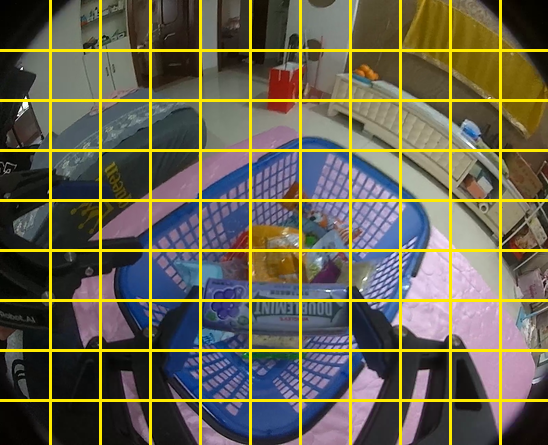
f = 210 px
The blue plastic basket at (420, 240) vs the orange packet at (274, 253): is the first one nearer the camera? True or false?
true
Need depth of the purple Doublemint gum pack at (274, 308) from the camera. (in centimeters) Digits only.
10.1
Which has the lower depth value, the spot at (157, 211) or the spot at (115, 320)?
spot at (115, 320)
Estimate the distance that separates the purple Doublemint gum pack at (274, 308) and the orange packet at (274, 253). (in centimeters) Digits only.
11.4
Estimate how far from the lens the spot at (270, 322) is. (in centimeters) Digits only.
9.9
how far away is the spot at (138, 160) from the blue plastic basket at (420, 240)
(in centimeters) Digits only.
63.9
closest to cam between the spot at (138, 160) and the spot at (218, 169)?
spot at (218, 169)
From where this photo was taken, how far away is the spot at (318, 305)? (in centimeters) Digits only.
10.1
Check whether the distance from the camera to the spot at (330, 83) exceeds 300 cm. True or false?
false
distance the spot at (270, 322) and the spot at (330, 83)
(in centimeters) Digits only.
209.3
